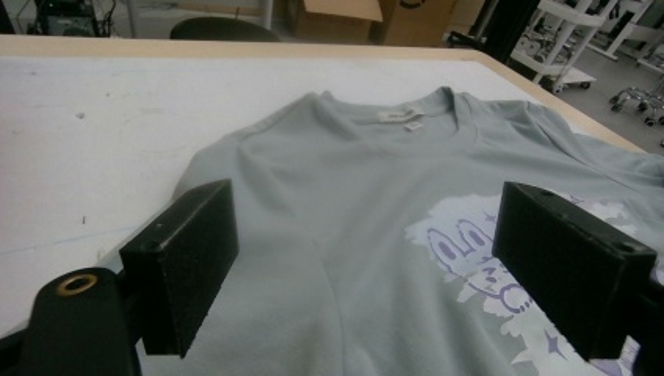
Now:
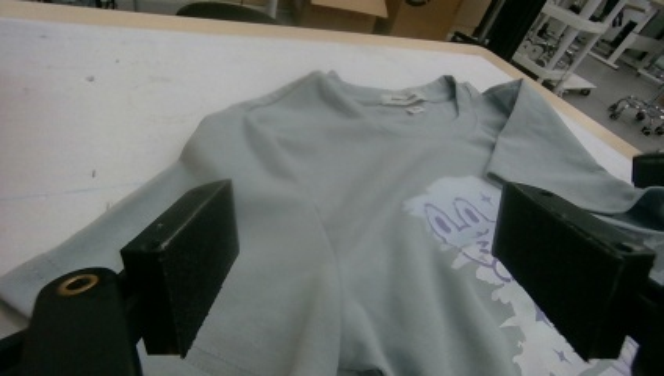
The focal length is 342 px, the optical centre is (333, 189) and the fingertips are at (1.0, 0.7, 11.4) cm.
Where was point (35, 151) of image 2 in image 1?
[23, 199]
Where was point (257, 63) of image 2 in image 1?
[250, 87]
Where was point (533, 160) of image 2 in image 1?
[535, 172]
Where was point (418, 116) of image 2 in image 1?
[417, 133]
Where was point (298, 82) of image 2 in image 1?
[292, 105]
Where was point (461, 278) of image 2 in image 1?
[468, 312]
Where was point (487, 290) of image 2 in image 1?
[496, 324]
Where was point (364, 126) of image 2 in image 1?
[360, 147]
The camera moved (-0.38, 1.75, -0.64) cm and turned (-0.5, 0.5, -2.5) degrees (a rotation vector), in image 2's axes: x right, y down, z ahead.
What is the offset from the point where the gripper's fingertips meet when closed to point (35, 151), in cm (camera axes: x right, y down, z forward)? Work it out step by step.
Same point in image 1: (23, 199)
Lens distortion: small
Without the rotation = (23, 199) rotated by (0.5, -0.5, 2.5) degrees = (17, 182)
Shift in y = 182 - 151 = 31 px
Pixels from centre = 182 - 189 = -7 px
Depth = (focal length * move down - pixels from centre * move ahead) / shift = (342 * 1.75 - (-7) * (-0.64)) / 31 = (598.5 - 4.48) / 31 = 594.02 / 31 = 19.2 cm
Right of the camera: about -17.0 cm
Down from the camera: about -2.2 cm
Offset = (right, down, depth) - fingertips = (-17.0, -2.2, 19.2) - (1.0, 0.7, 11.4) = (-18.0, -2.9, 7.8) cm
Between the fingers? no
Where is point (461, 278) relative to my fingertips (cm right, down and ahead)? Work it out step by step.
Same point in image 1: (468, 312)
Lens distortion: small
Without the rotation = (468, 312) rotated by (0.5, -0.5, 2.5) degrees = (459, 314)
Shift in y = 314 - 278 = 36 px
Pixels from centre = 314 - 189 = 125 px
Depth = (focal length * move down - pixels from centre * move ahead) / shift = (342 * 1.75 - 125 * (-0.64)) / 36 = (598.5 - (-80)) / 36 = 678.5 / 36 = 18.8 cm
Right of the camera = (x - centre x) * depth / focal length = (461 - 333) * 18.8 / 342 = 7.0 cm
Down from the camera = (y - centre y) * depth / focal length = (278 - 189) * 18.8 / 342 = 4.9 cm
Offset = (right, down, depth) - fingertips = (7.0, 4.9, 18.8) - (1.0, 0.7, 11.4) = (6.0, 4.2, 7.4) cm
Between the fingers? no
